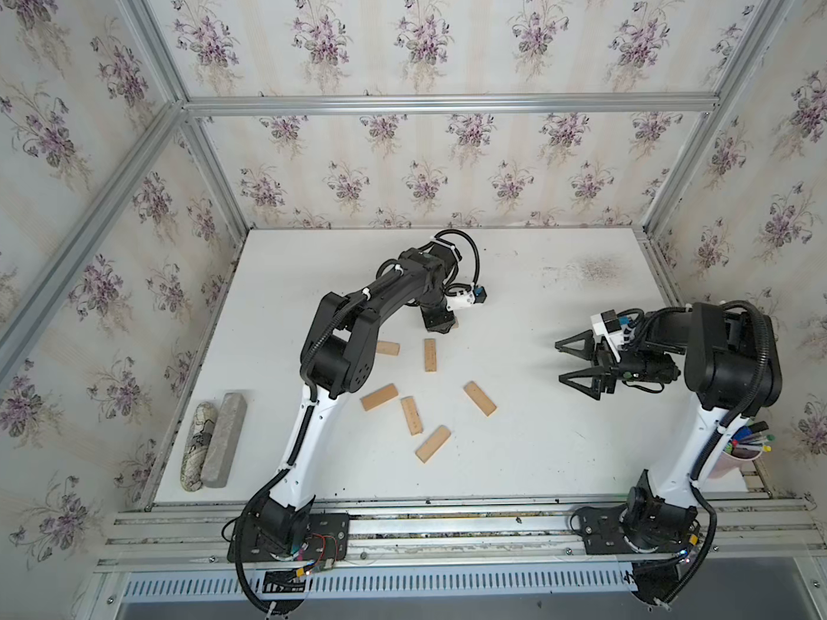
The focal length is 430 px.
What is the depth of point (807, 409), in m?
0.79
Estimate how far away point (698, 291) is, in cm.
107.6
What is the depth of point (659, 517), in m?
0.65
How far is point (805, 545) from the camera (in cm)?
74.3
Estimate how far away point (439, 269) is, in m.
0.79
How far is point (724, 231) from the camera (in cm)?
100.1
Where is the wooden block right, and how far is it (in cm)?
(478, 395), 91.3 cm
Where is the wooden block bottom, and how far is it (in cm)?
(426, 450), 83.7 cm
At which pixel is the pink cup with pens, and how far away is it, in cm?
(746, 443), 76.6 cm
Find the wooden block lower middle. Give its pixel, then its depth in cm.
(413, 420), 87.3 cm
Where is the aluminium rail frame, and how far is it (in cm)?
(776, 534), 75.2 cm
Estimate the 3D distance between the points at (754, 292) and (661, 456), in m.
0.48
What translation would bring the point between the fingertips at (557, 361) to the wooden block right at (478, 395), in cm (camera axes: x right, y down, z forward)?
-14.8, 8.7, 6.8
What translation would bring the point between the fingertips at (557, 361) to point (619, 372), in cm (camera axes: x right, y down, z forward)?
9.6, 0.7, -6.0
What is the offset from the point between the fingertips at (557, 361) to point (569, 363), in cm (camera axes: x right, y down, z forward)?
6.1, 3.0, 12.2
